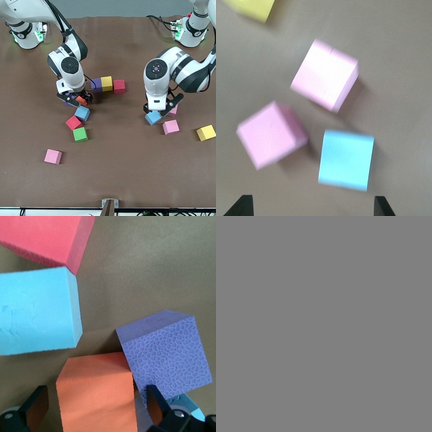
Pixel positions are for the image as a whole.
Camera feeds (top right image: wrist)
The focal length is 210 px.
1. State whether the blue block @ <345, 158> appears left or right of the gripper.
I'm going with right.
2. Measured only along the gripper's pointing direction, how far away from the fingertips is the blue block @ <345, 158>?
Approximately 0.080 m.
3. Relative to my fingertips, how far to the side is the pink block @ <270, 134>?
Just about 0.062 m to the left.
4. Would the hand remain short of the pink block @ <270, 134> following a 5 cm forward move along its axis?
yes
